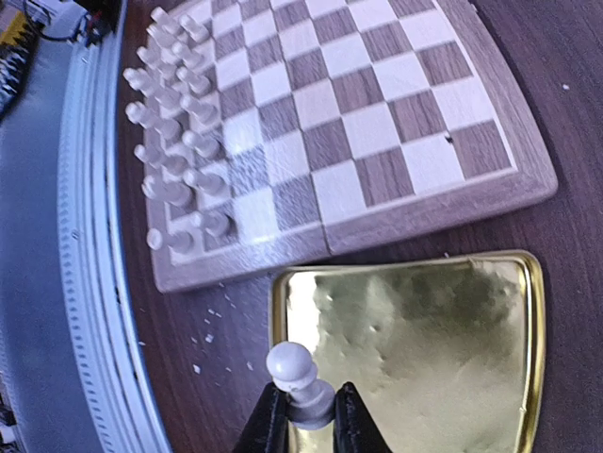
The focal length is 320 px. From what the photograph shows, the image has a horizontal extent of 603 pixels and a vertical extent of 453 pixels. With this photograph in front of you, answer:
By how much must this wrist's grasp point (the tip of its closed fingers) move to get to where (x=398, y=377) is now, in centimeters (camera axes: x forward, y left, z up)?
(9.5, -5.8, -4.5)

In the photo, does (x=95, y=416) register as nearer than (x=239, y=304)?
No

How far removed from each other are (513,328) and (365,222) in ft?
0.393

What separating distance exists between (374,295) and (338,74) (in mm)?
147

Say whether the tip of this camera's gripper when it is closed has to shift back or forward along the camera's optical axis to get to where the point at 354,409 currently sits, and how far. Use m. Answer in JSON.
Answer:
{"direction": "back", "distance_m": 0.019}

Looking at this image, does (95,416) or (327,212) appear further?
(95,416)

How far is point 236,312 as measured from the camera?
9.13 inches

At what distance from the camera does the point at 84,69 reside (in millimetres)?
362

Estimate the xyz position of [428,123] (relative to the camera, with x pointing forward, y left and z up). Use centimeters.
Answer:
(17.3, -7.2, 5.9)

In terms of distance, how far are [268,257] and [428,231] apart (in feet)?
0.320

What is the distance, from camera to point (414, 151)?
0.175 metres

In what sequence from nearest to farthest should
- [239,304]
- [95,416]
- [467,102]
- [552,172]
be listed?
[552,172]
[467,102]
[239,304]
[95,416]

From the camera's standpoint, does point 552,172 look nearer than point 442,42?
Yes

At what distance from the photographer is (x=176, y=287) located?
22.3 cm

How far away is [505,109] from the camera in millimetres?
156

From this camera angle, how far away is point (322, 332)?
0.680 ft

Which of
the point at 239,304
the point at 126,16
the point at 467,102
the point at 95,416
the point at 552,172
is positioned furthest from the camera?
the point at 126,16

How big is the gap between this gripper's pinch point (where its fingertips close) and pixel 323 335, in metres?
0.117

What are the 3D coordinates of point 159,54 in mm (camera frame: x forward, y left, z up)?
(267, 146, 169)

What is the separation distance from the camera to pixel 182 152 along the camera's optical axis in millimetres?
236

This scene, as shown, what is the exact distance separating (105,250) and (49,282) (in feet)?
0.478

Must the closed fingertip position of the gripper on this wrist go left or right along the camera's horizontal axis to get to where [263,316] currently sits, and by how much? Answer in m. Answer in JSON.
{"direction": "left", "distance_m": 0.033}

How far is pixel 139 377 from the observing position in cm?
26.0

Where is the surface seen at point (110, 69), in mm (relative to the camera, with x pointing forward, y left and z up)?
(335, 259, 204)

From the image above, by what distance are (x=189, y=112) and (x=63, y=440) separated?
1.629 feet

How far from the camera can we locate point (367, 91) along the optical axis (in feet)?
0.620

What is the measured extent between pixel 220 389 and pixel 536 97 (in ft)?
1.075
